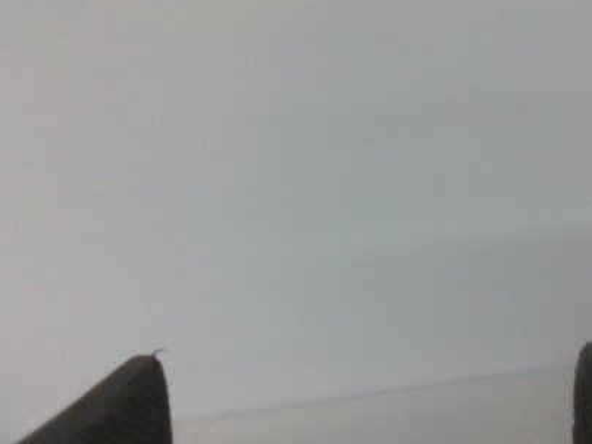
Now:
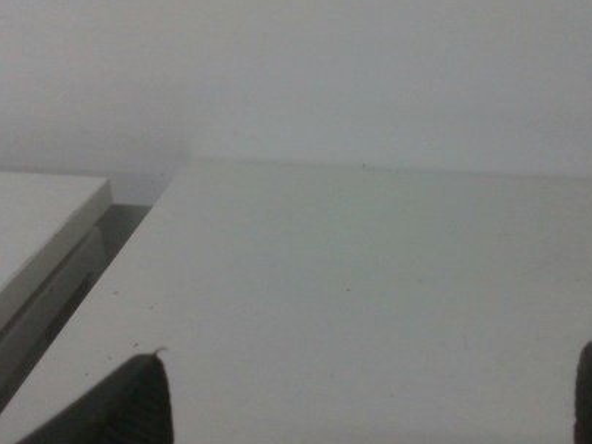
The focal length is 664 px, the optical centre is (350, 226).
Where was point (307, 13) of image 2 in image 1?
[83, 311]
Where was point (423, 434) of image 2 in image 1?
out of view
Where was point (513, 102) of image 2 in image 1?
[293, 339]
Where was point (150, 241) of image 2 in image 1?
out of view
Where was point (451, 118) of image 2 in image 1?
[241, 363]
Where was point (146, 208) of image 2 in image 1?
out of view
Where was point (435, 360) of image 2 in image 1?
out of view
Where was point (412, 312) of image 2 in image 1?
out of view
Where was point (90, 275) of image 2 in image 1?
out of view
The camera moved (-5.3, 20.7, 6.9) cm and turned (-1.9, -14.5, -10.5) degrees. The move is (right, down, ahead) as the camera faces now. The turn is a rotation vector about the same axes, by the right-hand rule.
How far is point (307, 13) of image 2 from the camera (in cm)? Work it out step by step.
Match in image 1: (83, 311)
Lens distortion: small
With the camera's turn undone = (83, 311) rotated by (1.9, 14.5, 10.5) degrees = (255, 252)
Shift in y = 252 - 13 = 239 px
Pixels from centre = 252 - 226 = 26 px
Depth = (focal length × move down - pixels from centre × move ahead) / shift = (664 × 20.7 - 26 × 6.9) / 239 = (13744.8 - 179.4) / 239 = 13565.4 / 239 = 56.8 cm
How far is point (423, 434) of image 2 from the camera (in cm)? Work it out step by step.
Match in image 1: out of view, so can't triangulate
Estimated depth ≈ 34.4 cm
